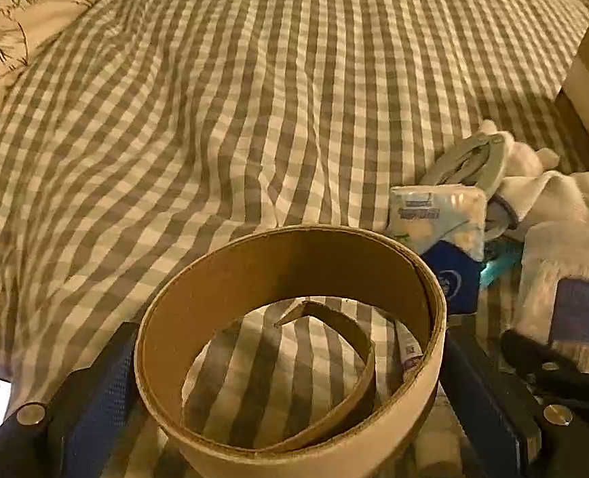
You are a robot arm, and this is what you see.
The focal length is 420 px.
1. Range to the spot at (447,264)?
Around 0.215 metres.
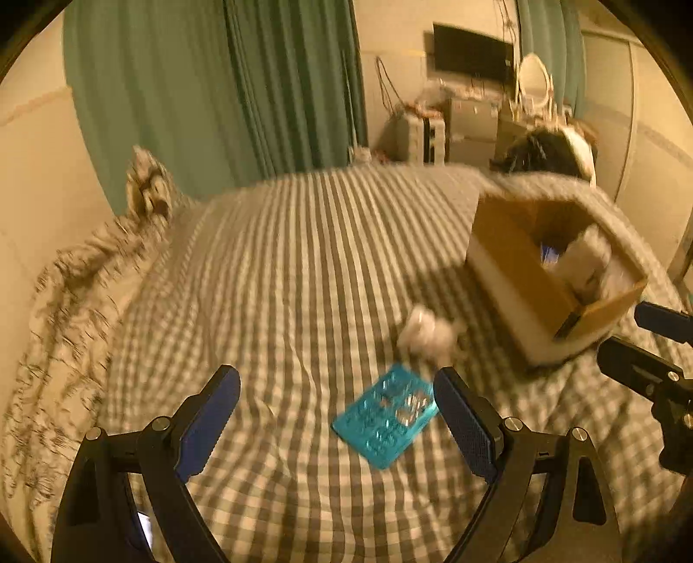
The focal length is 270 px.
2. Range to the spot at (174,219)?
Around 0.541 metres.
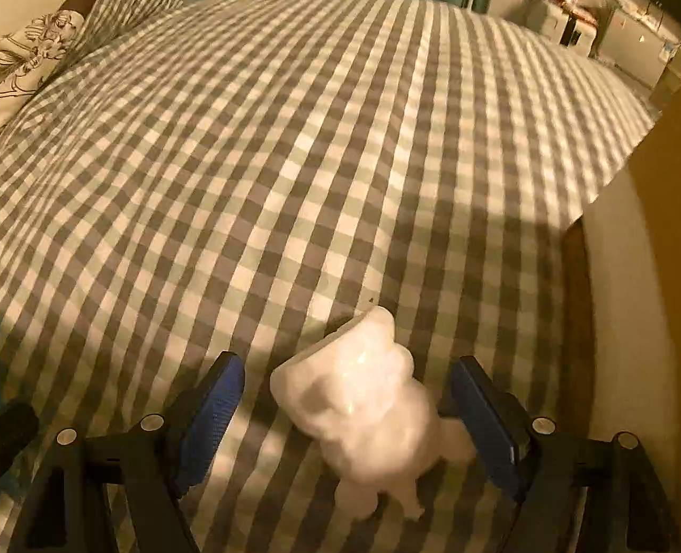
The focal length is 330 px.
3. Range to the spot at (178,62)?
Around 0.216 metres.
